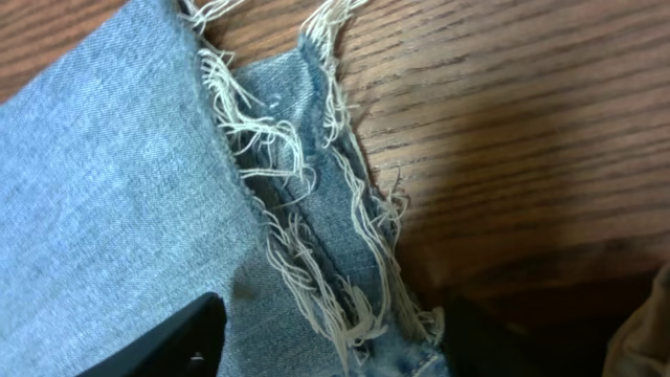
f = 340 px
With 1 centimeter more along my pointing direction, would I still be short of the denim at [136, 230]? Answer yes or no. Yes
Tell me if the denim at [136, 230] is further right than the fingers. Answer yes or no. No
